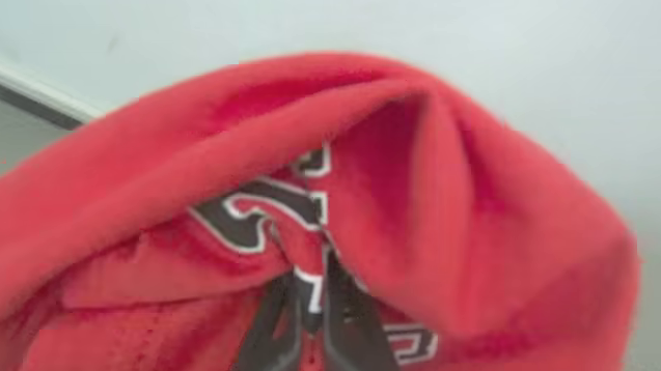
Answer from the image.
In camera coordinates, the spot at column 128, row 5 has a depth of 52 cm.
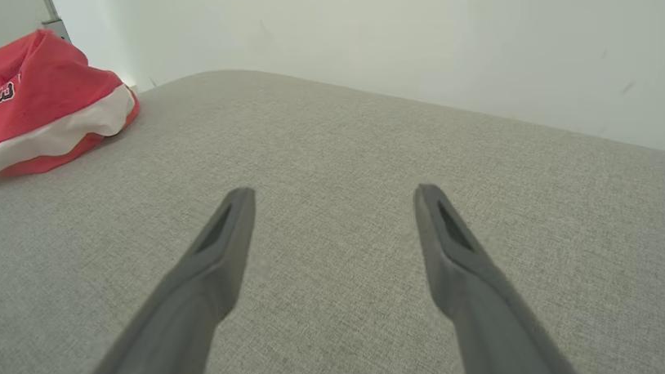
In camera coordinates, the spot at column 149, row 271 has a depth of 25 cm.
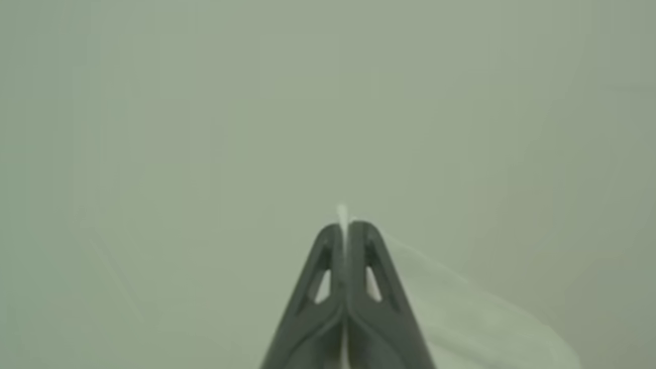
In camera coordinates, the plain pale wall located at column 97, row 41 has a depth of 38 cm.
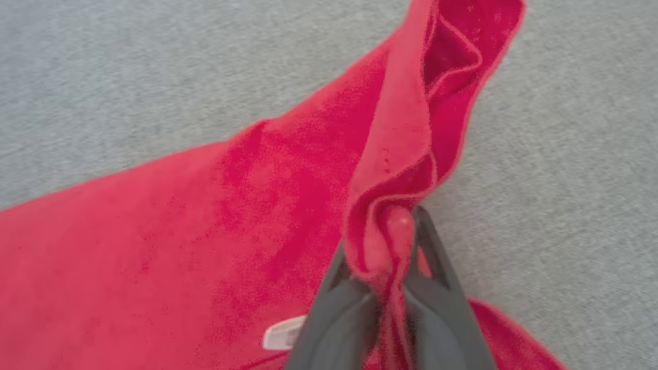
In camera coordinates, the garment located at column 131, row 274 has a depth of 17 cm.
